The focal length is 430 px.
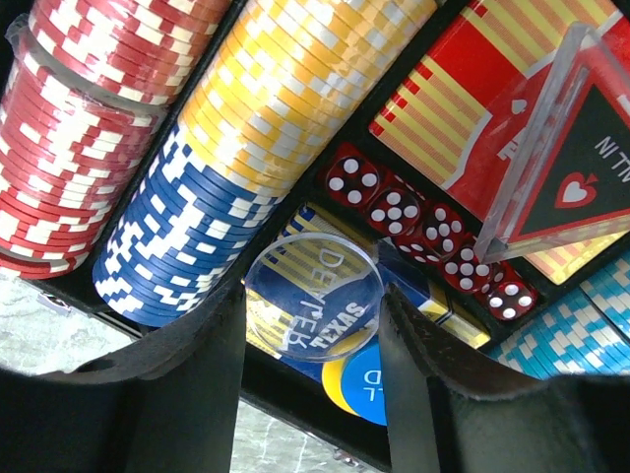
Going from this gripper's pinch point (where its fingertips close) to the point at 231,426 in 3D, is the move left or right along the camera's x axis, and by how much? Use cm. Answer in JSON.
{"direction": "left", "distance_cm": 2.3}

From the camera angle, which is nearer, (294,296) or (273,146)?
(273,146)

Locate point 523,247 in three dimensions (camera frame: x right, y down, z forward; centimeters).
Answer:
(6.6, 0.4, 13.1)

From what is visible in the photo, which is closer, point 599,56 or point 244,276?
point 599,56

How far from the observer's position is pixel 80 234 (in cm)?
14.3

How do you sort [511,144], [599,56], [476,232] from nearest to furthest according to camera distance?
1. [599,56]
2. [511,144]
3. [476,232]

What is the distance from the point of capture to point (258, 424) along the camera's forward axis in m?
0.25

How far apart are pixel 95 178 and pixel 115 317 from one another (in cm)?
6.2

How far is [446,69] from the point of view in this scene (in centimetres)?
11.7

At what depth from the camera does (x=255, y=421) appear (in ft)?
0.81

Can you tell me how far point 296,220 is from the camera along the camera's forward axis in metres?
0.14

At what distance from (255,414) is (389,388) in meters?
0.15

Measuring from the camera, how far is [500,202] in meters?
0.13

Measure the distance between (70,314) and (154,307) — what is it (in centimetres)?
9.9

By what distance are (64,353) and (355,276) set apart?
6.86 inches

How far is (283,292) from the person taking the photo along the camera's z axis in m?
0.16

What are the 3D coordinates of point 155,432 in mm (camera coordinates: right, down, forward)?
(-24, 30, 65)

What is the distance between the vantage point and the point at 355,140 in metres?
0.13

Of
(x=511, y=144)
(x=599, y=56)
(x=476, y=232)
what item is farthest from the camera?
(x=476, y=232)

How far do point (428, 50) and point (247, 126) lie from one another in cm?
5.5

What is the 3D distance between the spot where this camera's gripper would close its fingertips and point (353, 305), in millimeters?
18

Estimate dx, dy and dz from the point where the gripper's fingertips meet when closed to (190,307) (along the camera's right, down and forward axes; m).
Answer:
(-0.045, 0.007, 0.004)

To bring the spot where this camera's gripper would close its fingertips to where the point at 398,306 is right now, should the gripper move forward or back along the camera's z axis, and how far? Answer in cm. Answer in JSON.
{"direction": "back", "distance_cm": 3.4}

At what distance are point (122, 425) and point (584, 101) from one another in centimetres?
12.6

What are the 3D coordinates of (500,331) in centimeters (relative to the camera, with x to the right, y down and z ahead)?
(7.3, 3.8, 16.4)

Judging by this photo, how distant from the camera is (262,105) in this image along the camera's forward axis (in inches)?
4.23

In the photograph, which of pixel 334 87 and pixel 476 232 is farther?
pixel 476 232
